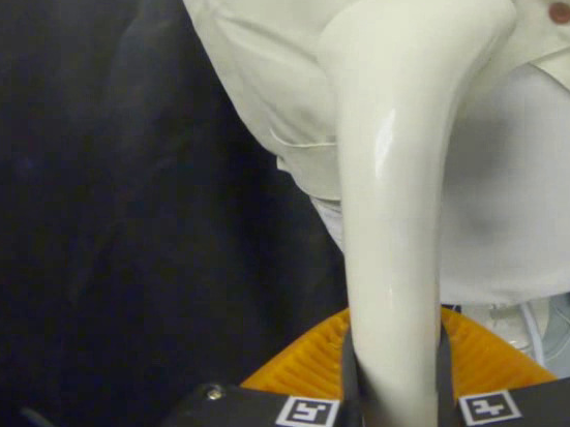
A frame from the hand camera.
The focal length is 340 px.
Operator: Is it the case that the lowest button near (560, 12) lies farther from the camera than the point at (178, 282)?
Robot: No
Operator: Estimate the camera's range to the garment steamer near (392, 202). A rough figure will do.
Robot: About 10 centimetres
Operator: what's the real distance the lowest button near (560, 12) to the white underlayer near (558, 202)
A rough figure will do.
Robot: About 16 centimetres
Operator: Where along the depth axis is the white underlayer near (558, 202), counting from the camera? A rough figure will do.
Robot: About 18 centimetres
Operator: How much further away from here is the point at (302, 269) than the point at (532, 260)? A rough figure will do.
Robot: About 31 centimetres
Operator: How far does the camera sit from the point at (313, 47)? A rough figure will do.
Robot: About 20 centimetres
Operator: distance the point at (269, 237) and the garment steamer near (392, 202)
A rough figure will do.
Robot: About 39 centimetres
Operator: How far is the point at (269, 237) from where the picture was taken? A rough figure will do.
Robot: About 49 centimetres
